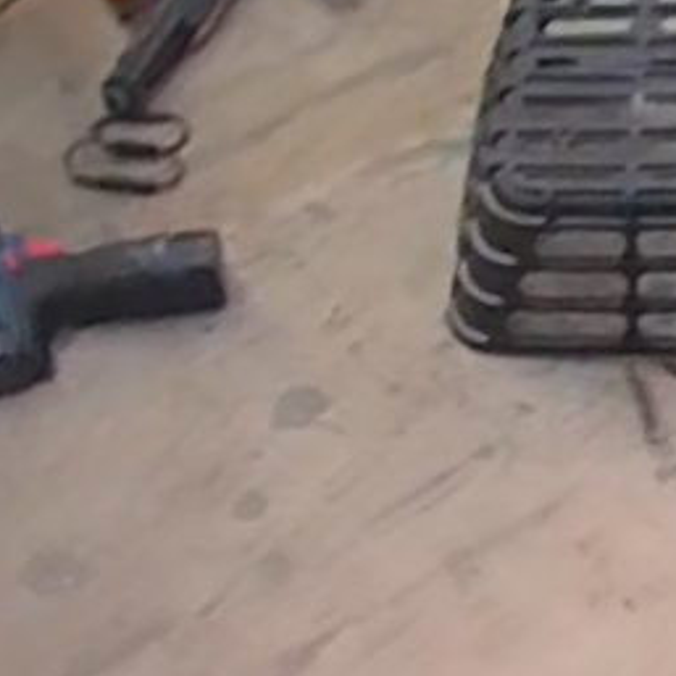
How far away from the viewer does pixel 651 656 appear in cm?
87.5

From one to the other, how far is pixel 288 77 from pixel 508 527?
0.423 metres

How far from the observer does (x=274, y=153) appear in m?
1.136

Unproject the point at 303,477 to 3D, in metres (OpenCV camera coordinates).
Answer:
(-0.022, 0.088, 0.974)

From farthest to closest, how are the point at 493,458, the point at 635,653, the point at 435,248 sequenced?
the point at 435,248
the point at 493,458
the point at 635,653

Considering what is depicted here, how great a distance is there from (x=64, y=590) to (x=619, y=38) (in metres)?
0.512

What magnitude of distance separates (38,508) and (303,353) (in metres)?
0.201

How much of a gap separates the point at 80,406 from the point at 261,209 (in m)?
0.192

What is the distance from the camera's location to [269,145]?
44.92 inches

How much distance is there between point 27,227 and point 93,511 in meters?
0.218

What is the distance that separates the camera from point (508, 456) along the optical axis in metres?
0.972

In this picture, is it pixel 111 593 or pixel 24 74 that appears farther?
pixel 24 74

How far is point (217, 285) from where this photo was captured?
104.5 cm

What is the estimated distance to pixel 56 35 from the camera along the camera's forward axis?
115.9 cm

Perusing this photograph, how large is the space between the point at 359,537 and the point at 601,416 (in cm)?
17.8

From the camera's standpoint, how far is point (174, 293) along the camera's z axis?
103.7 centimetres

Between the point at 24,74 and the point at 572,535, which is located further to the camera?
the point at 24,74

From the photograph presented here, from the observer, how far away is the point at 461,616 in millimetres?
898

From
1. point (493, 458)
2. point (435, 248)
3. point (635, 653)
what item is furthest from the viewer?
point (435, 248)

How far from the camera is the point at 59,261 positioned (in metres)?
1.022

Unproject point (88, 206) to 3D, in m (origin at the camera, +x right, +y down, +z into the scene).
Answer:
(-0.172, -0.090, 1.107)

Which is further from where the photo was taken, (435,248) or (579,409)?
(435,248)

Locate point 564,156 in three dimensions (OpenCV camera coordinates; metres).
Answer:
(0.142, -0.114, 0.973)
